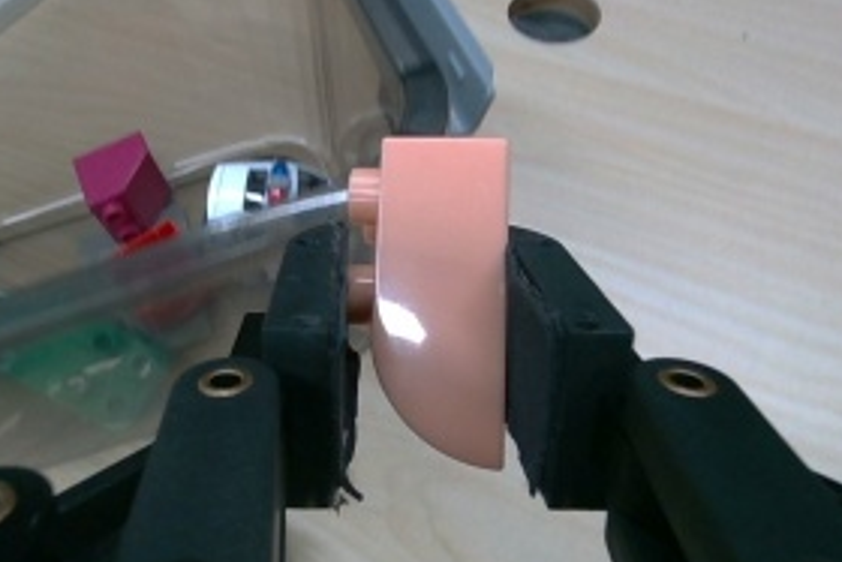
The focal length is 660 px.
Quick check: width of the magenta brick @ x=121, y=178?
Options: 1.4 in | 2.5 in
1.4 in
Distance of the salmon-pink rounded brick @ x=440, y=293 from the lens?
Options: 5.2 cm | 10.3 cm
10.3 cm
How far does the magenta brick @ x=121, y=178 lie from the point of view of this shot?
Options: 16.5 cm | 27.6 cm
27.6 cm
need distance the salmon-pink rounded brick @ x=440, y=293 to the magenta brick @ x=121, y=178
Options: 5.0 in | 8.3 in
8.3 in
